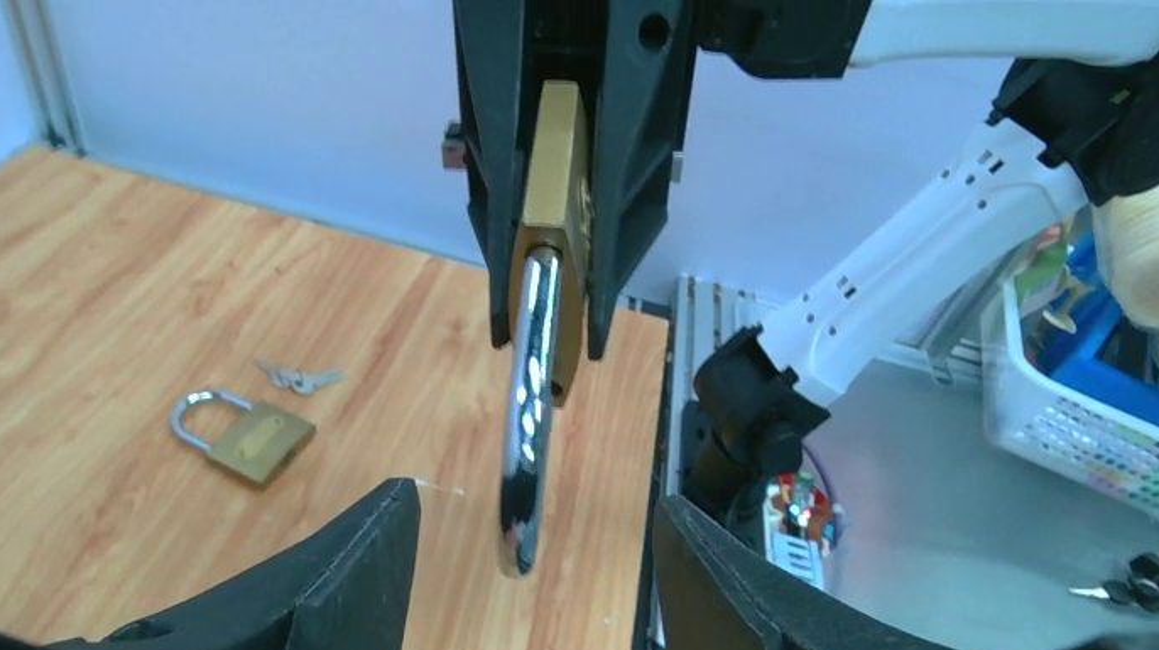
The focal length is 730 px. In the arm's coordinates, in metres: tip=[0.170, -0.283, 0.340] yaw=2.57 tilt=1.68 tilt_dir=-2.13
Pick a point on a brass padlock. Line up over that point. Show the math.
Brass padlock: at (267, 434)
Spot straight below the gripper: (533, 503)
Gap right in the picture ~ -0.161 m
Gap up in the picture ~ 0.283 m
Picture right, in the arm's axes = (cos(yaw), sin(yaw)) = (cos(2.57), sin(2.57)) = (-0.841, 0.541)
Picture up, in the arm's axes = (-sin(yaw), cos(yaw)) = (-0.541, -0.841)
Move = gap right * picture right + gap up * picture up = -0.161 * (-0.841, 0.541) + 0.283 * (-0.541, -0.841) = (-0.018, -0.325) m
New position = tip + move = (0.170, -0.283) + (-0.018, -0.325) = (0.152, -0.608) m
Length of the move = sqrt((-0.018)**2 + (-0.325)**2) = 0.325 m
Lined up already (within 0.02 m)? 0.325 >= 0.02, so no
